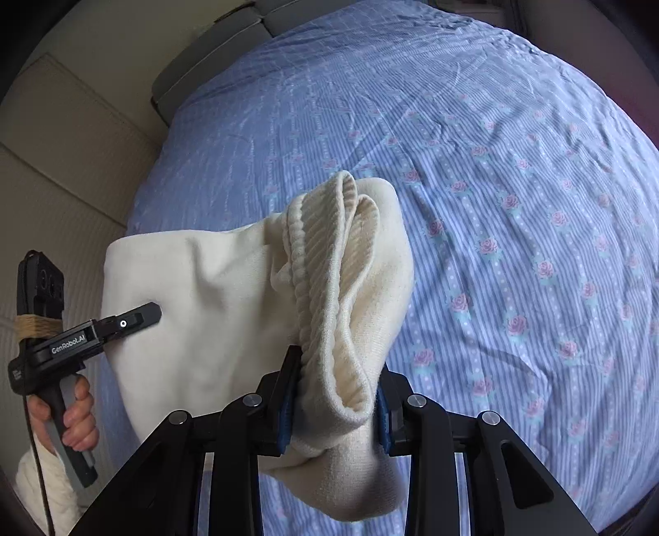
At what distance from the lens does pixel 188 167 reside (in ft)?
1.962

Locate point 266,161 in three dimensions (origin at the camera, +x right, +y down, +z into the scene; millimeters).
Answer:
(-115, -214, 398)

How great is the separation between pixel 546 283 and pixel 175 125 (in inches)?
59.82

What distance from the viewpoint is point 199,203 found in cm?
46.6

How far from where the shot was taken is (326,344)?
0.081 meters

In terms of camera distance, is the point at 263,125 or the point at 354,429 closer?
the point at 354,429

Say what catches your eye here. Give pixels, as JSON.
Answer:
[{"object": "bunched ribbed waistband", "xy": [321, 264]}]

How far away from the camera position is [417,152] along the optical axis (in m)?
0.276

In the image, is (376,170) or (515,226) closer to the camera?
(515,226)

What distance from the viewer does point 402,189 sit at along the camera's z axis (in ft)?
0.878

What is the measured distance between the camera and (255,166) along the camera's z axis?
0.406 metres

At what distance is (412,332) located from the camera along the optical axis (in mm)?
219

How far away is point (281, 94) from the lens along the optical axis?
0.496 metres

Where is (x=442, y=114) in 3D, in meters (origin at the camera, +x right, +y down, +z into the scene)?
(0.157, -0.241, 0.278)

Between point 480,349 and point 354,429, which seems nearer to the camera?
point 354,429

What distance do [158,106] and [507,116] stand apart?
6.195ft

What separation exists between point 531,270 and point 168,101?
189.9 centimetres

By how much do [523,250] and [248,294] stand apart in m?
0.239
